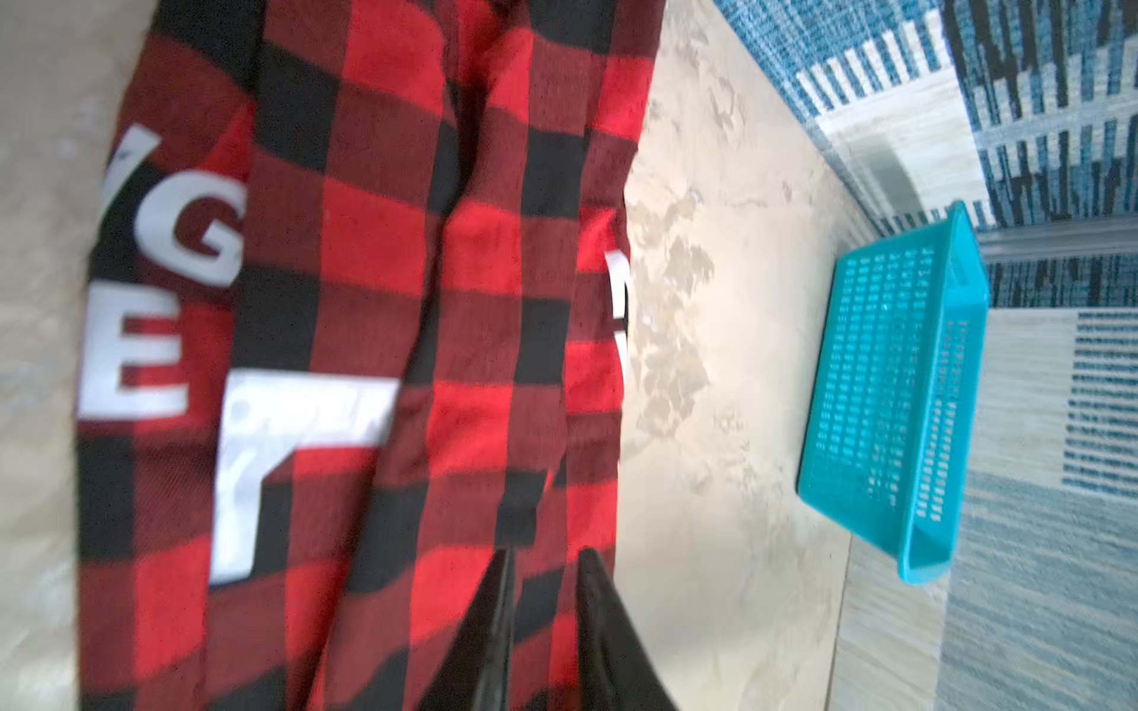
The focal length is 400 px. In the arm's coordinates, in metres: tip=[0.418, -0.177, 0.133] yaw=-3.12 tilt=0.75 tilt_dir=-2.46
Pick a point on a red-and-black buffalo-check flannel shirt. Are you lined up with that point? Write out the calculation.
Red-and-black buffalo-check flannel shirt: pixel (385, 154)
Spot straight below the gripper: (417, 470)
Gap right in the image ≈ -0.010 m
Gap up in the image ≈ 0.118 m
Image right, in the arm's axes = (cos(yaw), sin(yaw)) = (cos(-3.12), sin(-3.12)) = (-1.000, -0.022)
Image up, in the arm's axes = (-sin(yaw), cos(yaw)) = (0.022, -1.000)
Move = gap right × image right + gap up × image up = -0.010 × (-1.000, -0.022) + 0.118 × (0.022, -1.000) = (0.013, -0.118) m
Goal = tip + move = (0.418, -0.177) + (0.013, -0.118) = (0.431, -0.295) m
Length of the move = √(0.013² + (-0.118)²) = 0.119 m
Lined up (within 0.02 m)? 0.119 ≥ 0.02, so no
